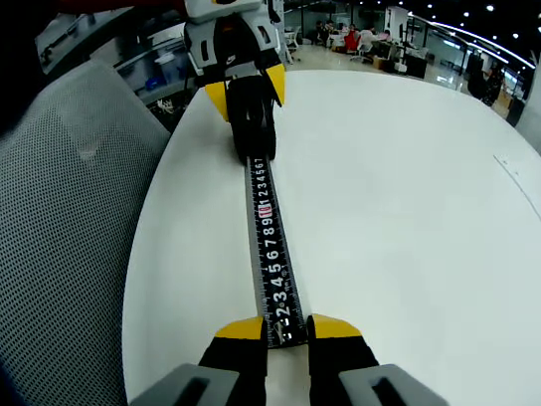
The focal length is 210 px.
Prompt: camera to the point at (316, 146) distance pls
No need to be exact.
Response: 0.24m.

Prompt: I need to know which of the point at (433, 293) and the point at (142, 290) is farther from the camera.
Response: The point at (142, 290), I'd say.

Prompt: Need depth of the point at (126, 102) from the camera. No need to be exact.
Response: Looks like 0.24m.

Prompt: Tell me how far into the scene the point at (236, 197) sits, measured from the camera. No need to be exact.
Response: Looks like 0.20m.

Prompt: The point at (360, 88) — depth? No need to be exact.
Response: I'd say 0.40m.

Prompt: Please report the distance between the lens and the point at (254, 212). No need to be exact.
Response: Maybe 0.17m.

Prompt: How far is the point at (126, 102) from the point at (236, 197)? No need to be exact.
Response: About 0.25m, straight-line.

